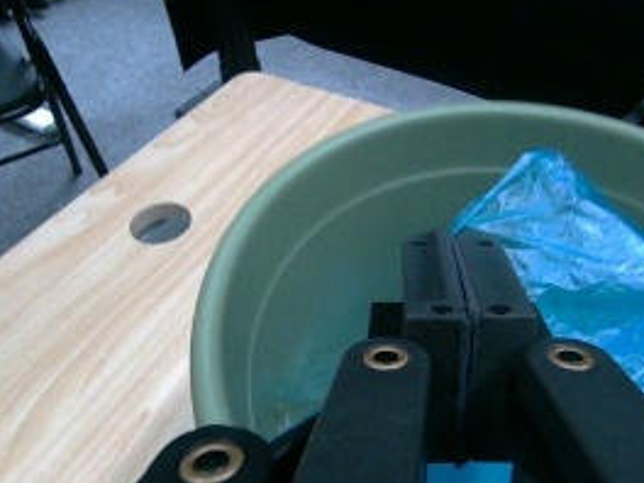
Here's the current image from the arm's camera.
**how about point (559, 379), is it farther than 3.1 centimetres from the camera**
yes

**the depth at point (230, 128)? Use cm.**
56.6 centimetres

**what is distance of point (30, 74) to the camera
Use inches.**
39.6 inches

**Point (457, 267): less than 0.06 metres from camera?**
no

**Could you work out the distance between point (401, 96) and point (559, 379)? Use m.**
1.687 metres

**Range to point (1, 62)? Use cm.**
101.9 centimetres

